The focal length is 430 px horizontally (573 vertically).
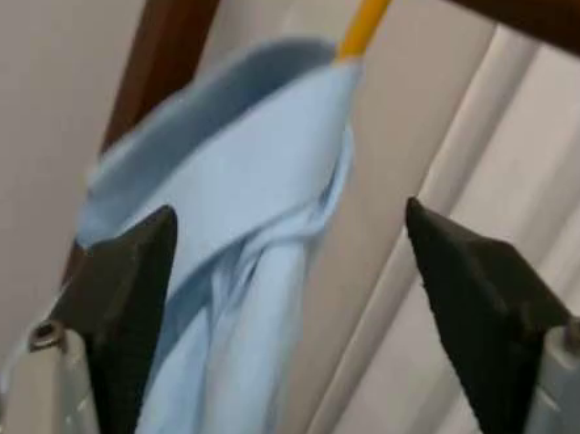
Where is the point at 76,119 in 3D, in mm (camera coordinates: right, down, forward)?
(-189, -65, 366)

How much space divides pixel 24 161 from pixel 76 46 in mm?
89

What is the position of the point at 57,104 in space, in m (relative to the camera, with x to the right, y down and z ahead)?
(-0.200, -0.073, 0.353)

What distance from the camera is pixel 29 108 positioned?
1.127 feet

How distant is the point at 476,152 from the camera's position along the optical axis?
53.2 centimetres

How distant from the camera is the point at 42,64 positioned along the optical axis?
0.339 meters

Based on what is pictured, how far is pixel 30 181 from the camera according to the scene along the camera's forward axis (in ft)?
1.187

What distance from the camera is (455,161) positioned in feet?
1.792

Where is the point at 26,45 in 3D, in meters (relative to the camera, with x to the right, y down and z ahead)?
(-0.211, -0.104, 0.328)

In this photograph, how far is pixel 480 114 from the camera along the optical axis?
0.532 meters

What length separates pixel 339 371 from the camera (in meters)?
0.673

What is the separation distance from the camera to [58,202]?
38.0 centimetres

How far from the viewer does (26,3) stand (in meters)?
0.320
